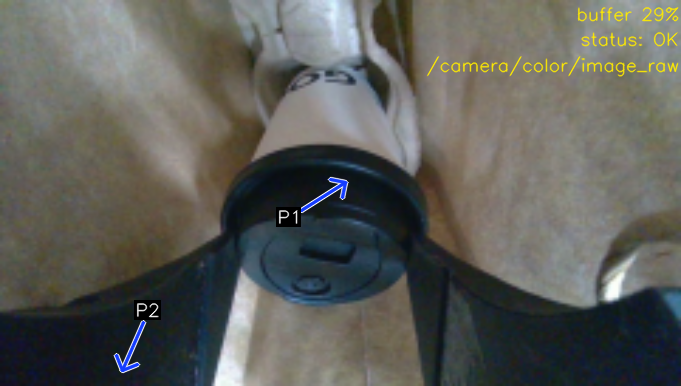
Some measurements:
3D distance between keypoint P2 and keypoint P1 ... 0.083 m
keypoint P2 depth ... 0.067 m
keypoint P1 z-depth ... 0.125 m
